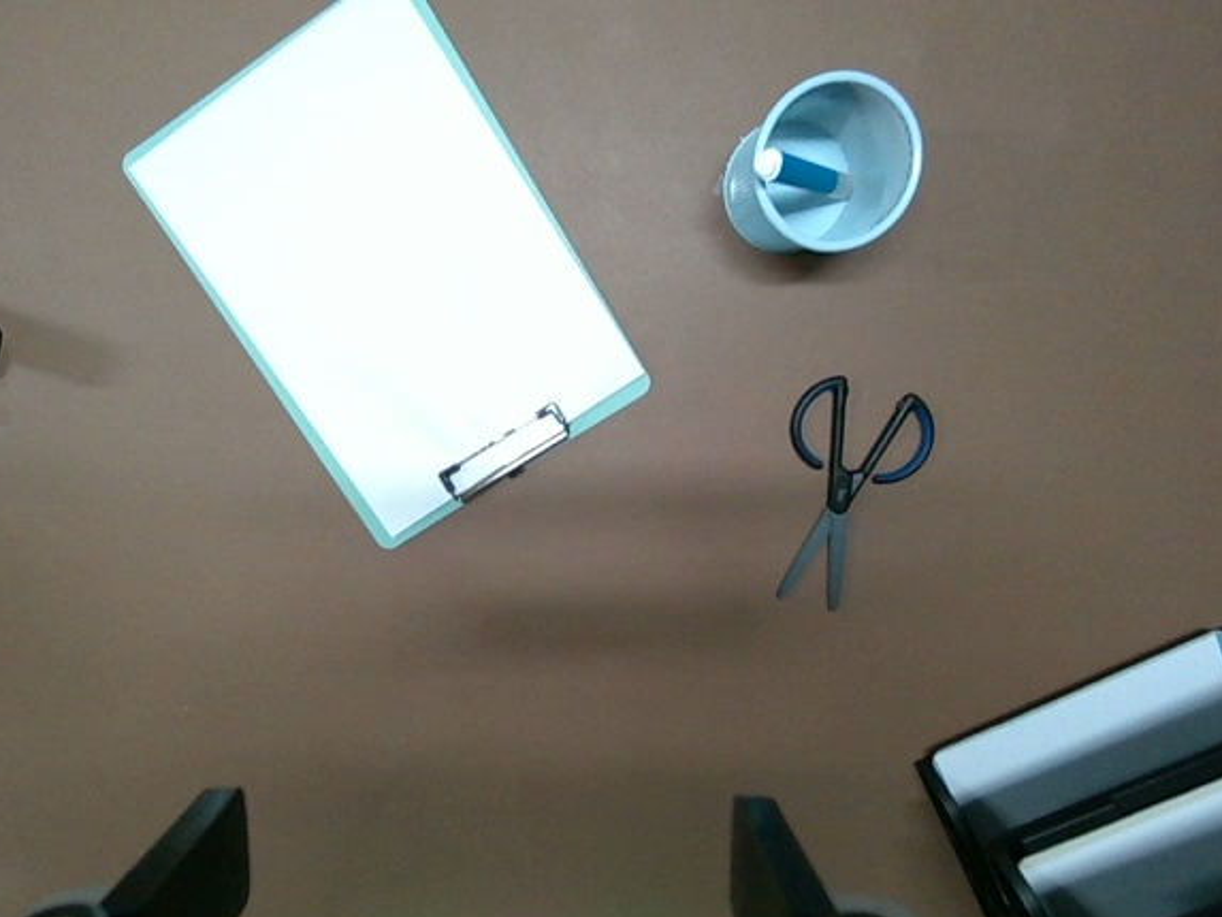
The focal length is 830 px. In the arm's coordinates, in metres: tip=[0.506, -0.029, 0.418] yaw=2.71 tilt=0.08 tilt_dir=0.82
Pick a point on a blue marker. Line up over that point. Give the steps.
Blue marker: pixel (775, 165)
Spot straight below the gripper: (545, 484)
Error right in the picture: about 0.122 m
Error up in the picture: about 0.183 m
Picture right, in the arm's axes = (cos(yaw), sin(yaw)) = (cos(2.71), sin(2.71)) = (-0.908, 0.418)
Picture up, in the arm's axes = (-sin(yaw), cos(yaw)) = (-0.418, -0.908)
Move = error right * picture right + error up * picture up = 0.122 * (-0.908, 0.418) + 0.183 * (-0.418, -0.908) = (-0.187, -0.115) m
New position = tip + move = (0.506, -0.029) + (-0.187, -0.115) = (0.319, -0.144) m
Length of the move = sqrt((-0.187)^2 + (-0.115)^2) = 0.220 m
Lined up already (within 0.02 m)? 0.220 >= 0.02, so no
